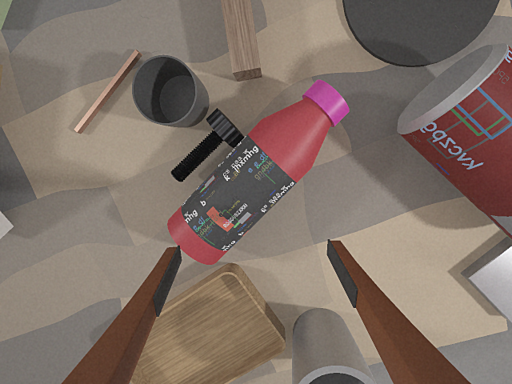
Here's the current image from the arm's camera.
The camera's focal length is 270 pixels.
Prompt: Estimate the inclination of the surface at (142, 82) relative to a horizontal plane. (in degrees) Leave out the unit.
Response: 89

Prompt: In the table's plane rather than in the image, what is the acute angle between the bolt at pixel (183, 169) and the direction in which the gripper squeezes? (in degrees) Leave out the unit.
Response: 41

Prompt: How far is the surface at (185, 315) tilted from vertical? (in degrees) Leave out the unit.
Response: 90

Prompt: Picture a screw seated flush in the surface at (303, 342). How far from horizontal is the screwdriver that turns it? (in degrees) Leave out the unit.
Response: 4

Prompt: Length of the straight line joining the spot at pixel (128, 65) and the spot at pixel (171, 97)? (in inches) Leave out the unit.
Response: 1.5

